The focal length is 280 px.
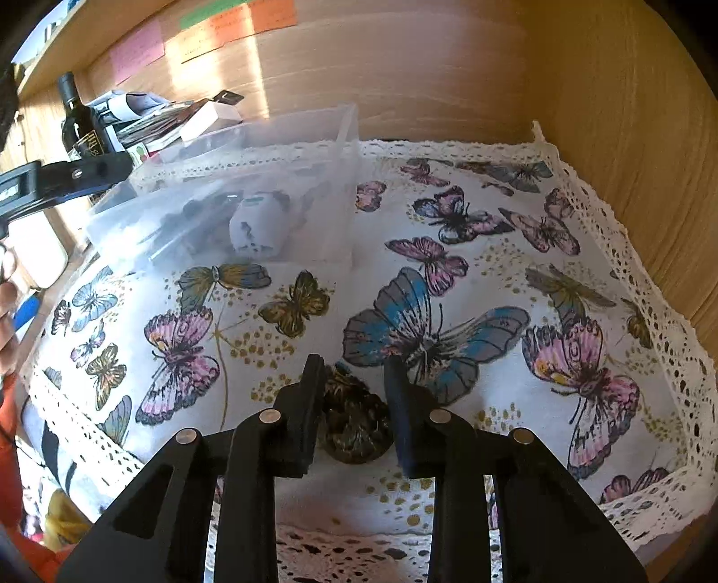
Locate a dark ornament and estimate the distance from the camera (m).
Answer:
(355,425), 0.108 m

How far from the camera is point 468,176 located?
0.808 feet

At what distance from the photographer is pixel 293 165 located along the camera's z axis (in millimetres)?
130

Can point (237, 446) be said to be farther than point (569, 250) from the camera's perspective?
No

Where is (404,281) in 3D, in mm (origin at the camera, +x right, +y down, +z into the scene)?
(30, -10, 162)

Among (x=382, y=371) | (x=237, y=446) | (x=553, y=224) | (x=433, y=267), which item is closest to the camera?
(x=237, y=446)

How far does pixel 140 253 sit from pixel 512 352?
0.898 ft

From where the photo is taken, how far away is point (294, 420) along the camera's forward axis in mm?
77

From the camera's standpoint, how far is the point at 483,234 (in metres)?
0.184

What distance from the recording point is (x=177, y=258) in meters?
0.189

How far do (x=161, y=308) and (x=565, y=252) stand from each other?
1.018 ft

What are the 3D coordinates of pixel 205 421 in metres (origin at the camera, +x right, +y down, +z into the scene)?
(-0.072, 0.061, 0.113)

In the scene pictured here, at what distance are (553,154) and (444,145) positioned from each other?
13.2 cm

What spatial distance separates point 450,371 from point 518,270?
0.084 m

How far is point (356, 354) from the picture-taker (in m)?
0.134

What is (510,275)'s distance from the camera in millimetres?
146

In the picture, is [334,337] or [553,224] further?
[553,224]

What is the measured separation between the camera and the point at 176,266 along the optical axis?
0.626ft
